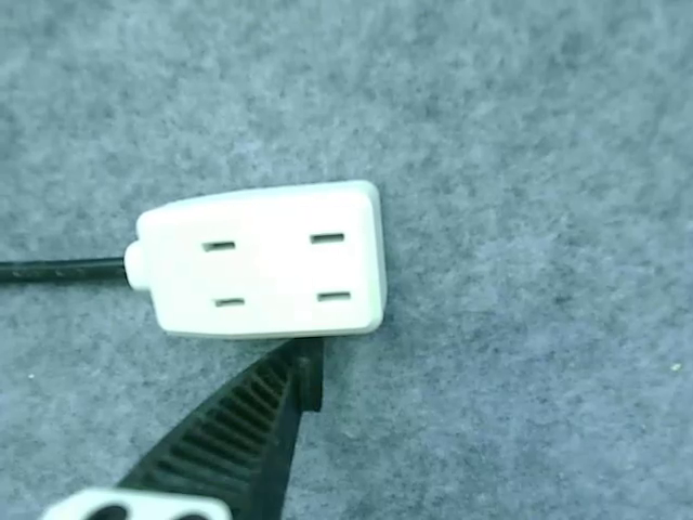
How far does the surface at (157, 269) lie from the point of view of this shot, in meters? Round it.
0.10

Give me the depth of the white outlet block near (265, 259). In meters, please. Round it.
0.10

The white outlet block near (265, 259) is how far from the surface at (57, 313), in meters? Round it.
0.06

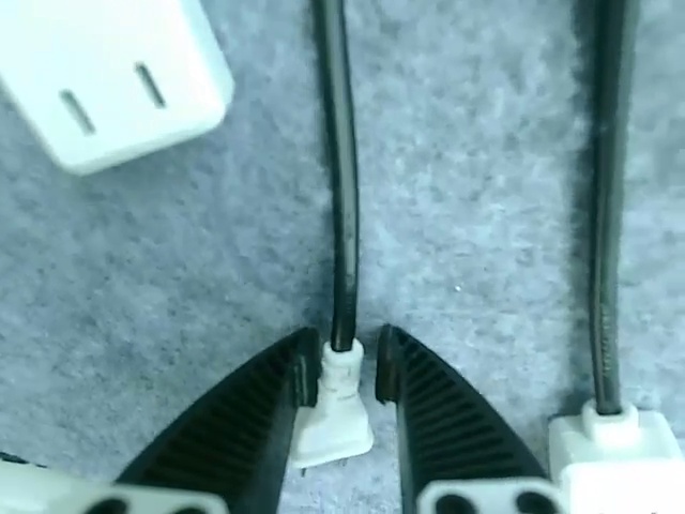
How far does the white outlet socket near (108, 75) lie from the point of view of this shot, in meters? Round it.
0.07

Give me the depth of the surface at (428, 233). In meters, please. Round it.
0.10

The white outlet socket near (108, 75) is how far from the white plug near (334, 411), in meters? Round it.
0.09

